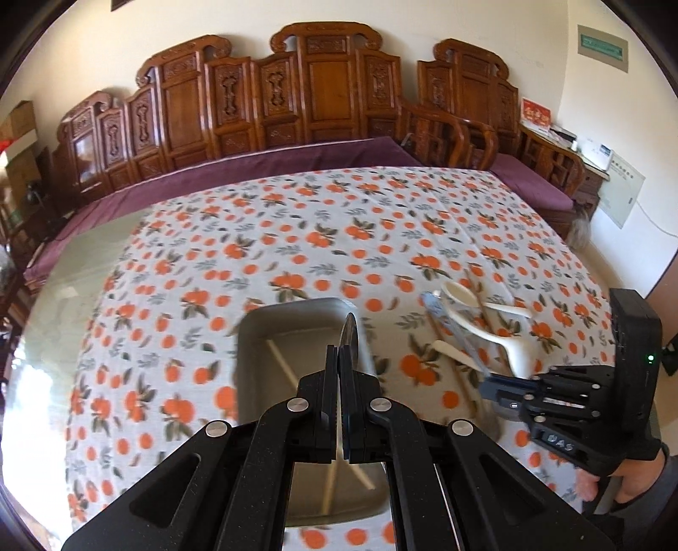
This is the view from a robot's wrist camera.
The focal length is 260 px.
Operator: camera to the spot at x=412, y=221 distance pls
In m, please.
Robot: 0.455 m
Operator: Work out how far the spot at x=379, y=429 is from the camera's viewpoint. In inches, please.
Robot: 2.9 in
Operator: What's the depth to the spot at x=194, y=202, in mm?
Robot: 527 mm
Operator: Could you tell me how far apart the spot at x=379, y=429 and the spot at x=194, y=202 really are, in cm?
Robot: 62.7 cm
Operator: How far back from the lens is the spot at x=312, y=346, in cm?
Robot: 28.8 cm
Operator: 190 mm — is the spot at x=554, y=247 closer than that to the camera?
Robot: no
